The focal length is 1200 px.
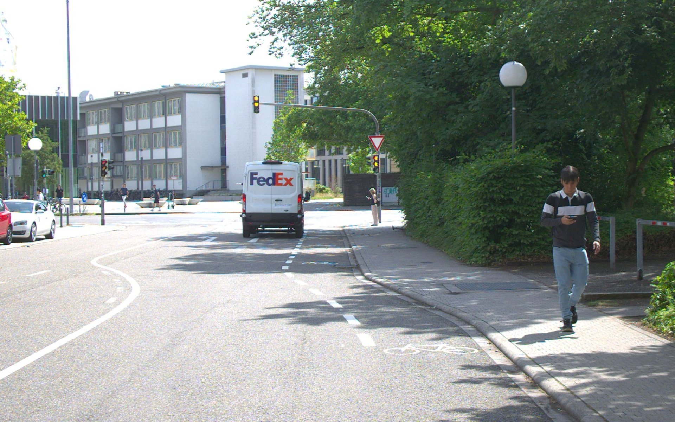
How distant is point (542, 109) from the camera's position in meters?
30.4

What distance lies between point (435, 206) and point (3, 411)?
87.1 ft

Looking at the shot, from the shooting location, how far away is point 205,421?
803 cm

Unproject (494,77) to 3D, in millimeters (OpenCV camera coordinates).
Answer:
(3753, -3018, 28384)

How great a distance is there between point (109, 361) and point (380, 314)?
5.03 m

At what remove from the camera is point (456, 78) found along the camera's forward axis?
28989 millimetres

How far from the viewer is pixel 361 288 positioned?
18955mm

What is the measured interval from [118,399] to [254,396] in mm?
1007

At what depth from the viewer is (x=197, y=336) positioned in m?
12.8

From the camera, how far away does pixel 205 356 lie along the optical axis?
1117 cm

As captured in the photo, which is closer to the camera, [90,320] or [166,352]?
[166,352]

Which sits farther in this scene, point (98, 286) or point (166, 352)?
point (98, 286)

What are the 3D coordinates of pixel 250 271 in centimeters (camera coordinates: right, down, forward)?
(-165, 124, 2331)

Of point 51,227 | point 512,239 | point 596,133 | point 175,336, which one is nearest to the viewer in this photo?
point 175,336

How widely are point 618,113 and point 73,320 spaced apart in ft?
42.4

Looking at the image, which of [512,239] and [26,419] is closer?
[26,419]

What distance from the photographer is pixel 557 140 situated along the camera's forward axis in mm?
27882

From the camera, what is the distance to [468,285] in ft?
61.9

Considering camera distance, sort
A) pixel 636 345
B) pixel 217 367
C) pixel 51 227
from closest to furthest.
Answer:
pixel 217 367
pixel 636 345
pixel 51 227

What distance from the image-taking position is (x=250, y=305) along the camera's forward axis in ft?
53.3

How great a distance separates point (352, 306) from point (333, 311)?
2.53ft

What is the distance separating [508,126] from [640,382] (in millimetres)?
23965

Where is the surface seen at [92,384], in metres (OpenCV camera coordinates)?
(-1.90, 1.38, 9.43)
